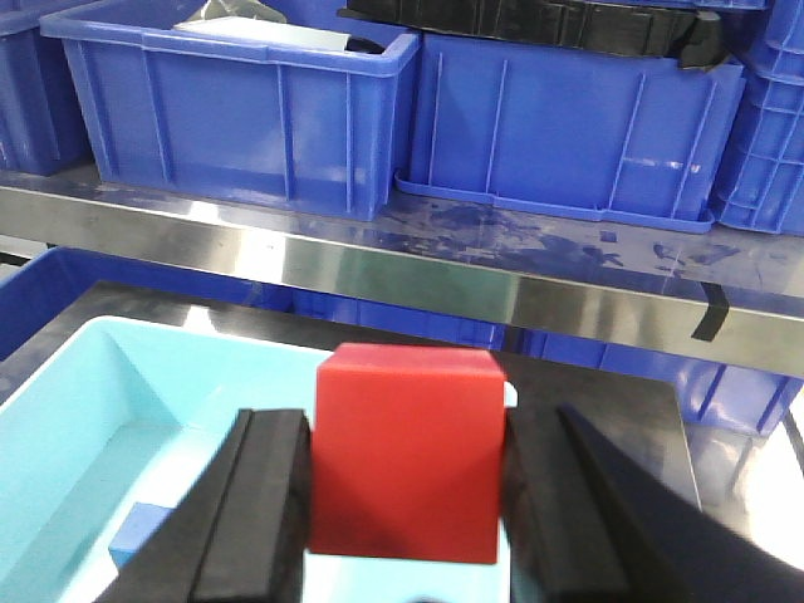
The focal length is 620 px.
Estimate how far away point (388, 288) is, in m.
0.59
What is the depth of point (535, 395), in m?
0.58
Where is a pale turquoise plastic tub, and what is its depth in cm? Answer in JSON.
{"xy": [74, 416], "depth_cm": 44.4}
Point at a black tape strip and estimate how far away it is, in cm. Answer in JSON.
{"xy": [712, 313], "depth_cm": 53.6}
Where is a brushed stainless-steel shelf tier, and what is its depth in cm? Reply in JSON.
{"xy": [503, 256], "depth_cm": 58.3}
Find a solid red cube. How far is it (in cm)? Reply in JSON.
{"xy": [408, 454], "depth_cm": 10.8}
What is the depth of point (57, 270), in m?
1.17
